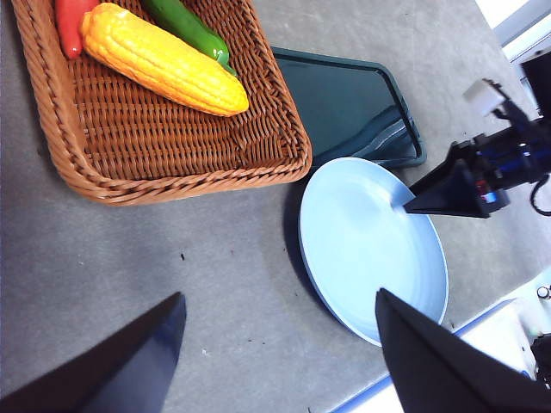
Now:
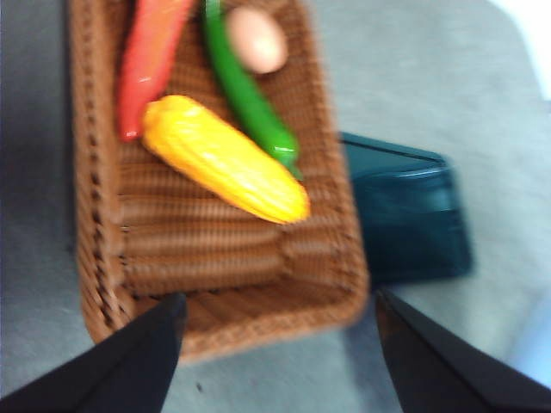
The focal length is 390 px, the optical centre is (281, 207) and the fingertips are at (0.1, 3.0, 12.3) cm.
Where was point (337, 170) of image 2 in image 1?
[270, 61]
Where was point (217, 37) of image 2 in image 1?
out of view
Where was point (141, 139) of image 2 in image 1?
[84, 48]
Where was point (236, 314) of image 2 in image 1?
[196, 174]
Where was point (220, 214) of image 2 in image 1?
[173, 117]
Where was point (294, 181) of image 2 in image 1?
[231, 75]
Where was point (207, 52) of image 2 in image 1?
out of view
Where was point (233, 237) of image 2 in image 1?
[190, 136]
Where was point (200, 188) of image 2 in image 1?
[150, 93]
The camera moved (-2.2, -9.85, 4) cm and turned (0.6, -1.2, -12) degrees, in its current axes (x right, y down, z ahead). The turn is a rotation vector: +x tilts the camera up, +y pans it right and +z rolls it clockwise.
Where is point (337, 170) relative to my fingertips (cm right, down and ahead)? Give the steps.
Match in image 1: (270, 61)
Lens distortion: small
With the camera's turn undone = (270, 61) rotated by (-0.6, 1.2, 12) degrees = (308, 67)
Parallax in y = 67 - 170 = -103 px
Pixels from centre = 67 - 207 = -140 px
Depth = (focal length × move down - pixels from centre × move ahead) / parallax = (390 × (-9.85) - (-140) × 4) / (-103) = (-3841.5 - (-560)) / (-103) = -3281.5 / (-103) = 31.9 cm
Right of the camera = (x - centre x) × depth / focal length = (337 - 281) × 31.9 / 390 = 4.6 cm
Down from the camera = (y - centre y) × depth / focal length = (170 - 207) × 31.9 / 390 = -3.0 cm
Offset = (right, down, depth) - fingertips = (4.6, -3.0, 31.9) - (0.1, 3.0, 12.3) = (4.5, -6.0, 19.6) cm
Between the fingers? no
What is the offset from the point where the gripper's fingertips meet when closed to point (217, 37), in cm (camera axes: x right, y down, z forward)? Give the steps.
Match in image 1: out of view, so can't triangulate
Depth by eye ≈ 31.9 cm
Right of the camera = (x - centre x) × depth / focal length = (217 - 281) × 31.9 / 390 = -5.2 cm
Down from the camera = (y - centre y) × depth / focal length = (37 - 207) × 31.9 / 390 = -13.9 cm
Offset = (right, down, depth) - fingertips = (-5.2, -13.9, 31.9) - (0.1, 3.0, 12.3) = (-5.3, -16.9, 19.6) cm
Between the fingers? no
